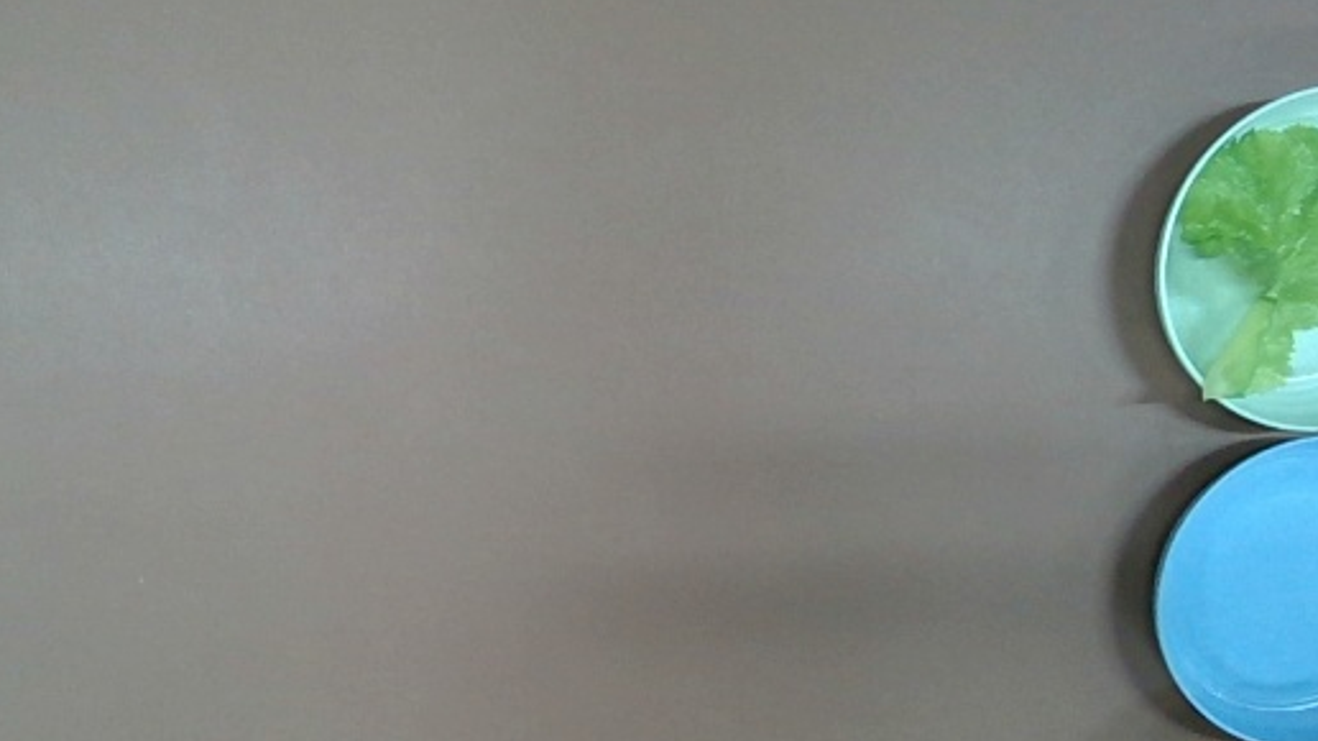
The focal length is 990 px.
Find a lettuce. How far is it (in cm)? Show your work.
Position in the image: (1257, 205)
Opposite edges: (1254, 131), (1254, 392)
Size in pixels = 392 - 131 = 261 px
True size ≈ 15.0 cm
Distance from the camera = focal length · true size / size in pixels = 990 · 15.0 / 261 = 56.9 cm
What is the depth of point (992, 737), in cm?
63.5
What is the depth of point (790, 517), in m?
0.615
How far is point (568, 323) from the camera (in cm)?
59.8
